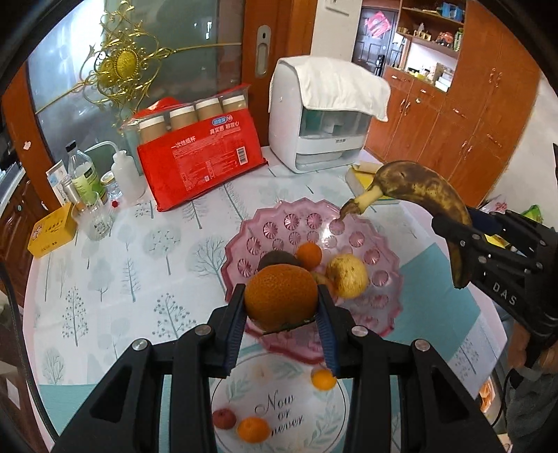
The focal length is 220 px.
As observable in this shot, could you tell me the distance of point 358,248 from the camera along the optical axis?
36.8 cm

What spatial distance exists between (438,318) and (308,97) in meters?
0.511

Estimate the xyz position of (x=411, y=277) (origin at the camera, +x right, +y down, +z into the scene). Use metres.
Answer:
(0.278, 0.085, 0.379)

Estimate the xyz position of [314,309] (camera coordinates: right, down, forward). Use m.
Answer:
(0.019, 0.037, 0.104)

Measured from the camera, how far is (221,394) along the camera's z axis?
0.235 metres

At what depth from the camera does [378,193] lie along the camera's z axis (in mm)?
149

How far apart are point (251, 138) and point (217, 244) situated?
0.269m

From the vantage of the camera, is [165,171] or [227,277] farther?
[165,171]

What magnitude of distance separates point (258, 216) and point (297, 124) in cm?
23.4

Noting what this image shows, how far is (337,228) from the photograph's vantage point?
386 mm

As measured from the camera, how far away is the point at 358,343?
7.0cm

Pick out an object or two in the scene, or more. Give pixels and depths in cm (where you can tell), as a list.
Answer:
- red fruit [224,418]
- yellow box [52,235]
- pink glass fruit bowl [279,227]
- dark fruit [277,260]
- yellow pear-like fruit [346,276]: 30.1 cm
- cloth [340,87]: 36.9 cm

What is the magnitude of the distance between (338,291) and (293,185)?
0.298m

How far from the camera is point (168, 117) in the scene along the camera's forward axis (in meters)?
0.346

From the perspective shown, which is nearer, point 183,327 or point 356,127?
point 183,327

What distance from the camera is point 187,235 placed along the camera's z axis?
40.0 cm

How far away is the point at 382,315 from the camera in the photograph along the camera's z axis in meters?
0.272

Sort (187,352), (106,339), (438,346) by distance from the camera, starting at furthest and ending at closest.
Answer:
1. (438,346)
2. (106,339)
3. (187,352)
